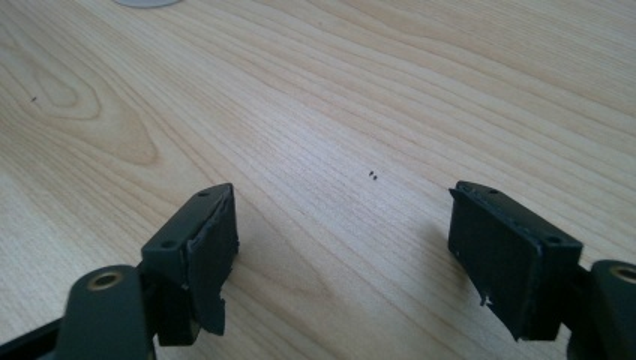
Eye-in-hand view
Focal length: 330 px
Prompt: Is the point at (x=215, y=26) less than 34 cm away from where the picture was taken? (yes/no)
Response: Yes.

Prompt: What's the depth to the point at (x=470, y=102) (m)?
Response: ~0.136 m.

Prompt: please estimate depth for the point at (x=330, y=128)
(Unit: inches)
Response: ~5.1 in.

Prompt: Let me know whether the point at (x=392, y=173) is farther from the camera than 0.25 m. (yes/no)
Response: No.

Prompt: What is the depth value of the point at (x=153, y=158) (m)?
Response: ~0.123 m.

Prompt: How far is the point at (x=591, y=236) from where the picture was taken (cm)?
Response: ~10.8 cm.

